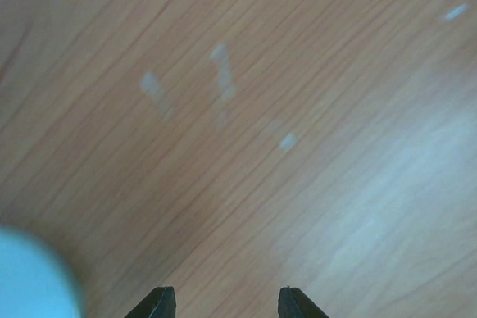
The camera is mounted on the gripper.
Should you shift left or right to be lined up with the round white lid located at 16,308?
Left.
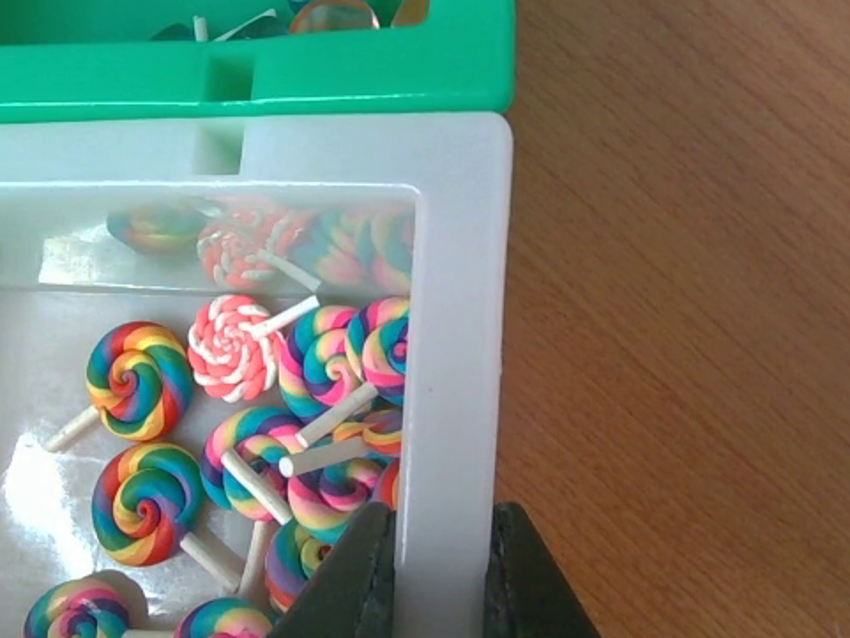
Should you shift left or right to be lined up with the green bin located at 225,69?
Left.
